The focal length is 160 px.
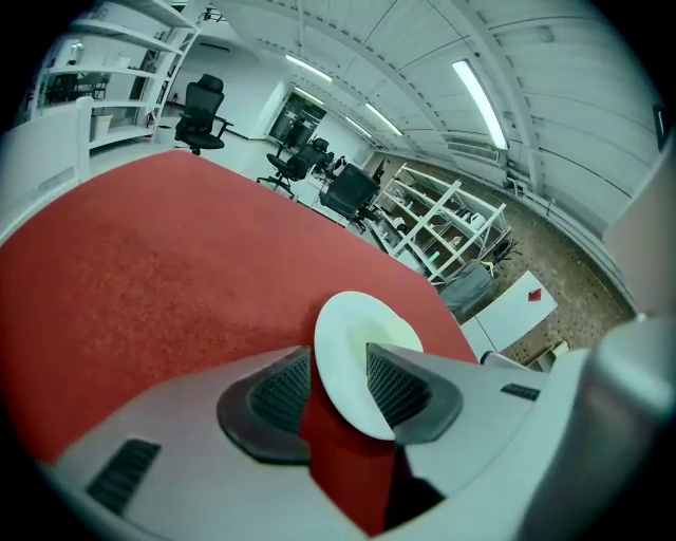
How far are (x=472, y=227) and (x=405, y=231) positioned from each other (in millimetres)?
1159

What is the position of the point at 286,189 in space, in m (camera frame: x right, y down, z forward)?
(-0.756, -1.201, 2.198)

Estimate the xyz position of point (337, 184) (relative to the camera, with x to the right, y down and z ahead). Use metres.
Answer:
(0.004, -0.920, 1.605)

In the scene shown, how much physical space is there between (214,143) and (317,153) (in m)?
1.423

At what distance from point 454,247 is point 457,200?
1025mm

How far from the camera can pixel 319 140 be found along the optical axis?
2.051m

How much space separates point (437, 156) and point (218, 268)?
4753 mm

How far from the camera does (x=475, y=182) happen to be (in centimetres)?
211.9

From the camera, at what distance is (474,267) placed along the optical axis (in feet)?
5.184

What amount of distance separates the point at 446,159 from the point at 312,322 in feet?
14.753

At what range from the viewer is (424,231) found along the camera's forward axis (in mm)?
2643

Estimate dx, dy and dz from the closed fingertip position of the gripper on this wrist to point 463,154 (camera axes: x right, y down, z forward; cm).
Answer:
(212.1, -199.4, 181.8)

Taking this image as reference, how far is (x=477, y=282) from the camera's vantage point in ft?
4.996

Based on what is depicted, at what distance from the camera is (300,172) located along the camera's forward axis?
6.682 feet

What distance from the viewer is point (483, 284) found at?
1.486 metres

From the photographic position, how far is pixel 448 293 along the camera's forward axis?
1773mm

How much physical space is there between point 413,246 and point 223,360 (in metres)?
2.665

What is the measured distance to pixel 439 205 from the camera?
6.983ft

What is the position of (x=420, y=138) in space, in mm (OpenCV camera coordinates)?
(2001, -3122, 2923)
